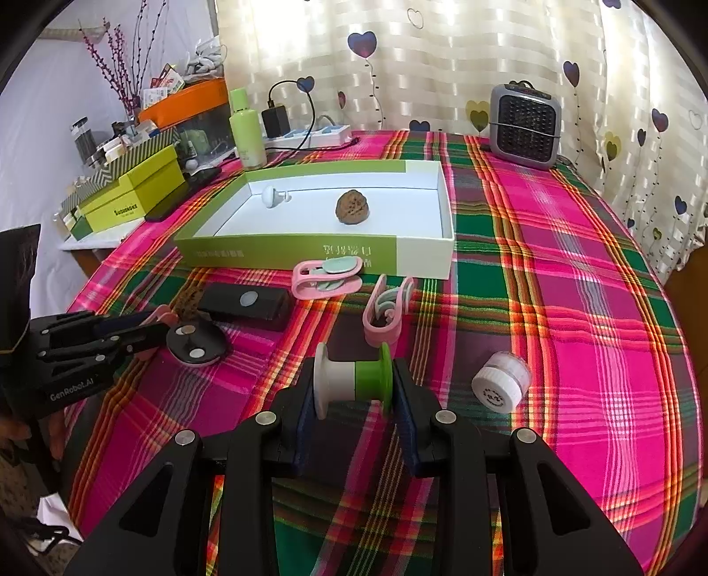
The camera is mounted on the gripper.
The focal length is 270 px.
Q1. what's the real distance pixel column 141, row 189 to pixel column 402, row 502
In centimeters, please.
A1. I get 58.1 cm.

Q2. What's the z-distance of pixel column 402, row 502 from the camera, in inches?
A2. About 3.8 in from the camera.

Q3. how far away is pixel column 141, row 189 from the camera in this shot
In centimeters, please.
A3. Estimated at 36.9 cm.

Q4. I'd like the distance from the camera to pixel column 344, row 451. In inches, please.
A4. 4.7 in, roughly.

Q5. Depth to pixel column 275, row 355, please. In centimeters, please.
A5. Maybe 16.2 cm.

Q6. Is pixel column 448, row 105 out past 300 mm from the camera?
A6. yep

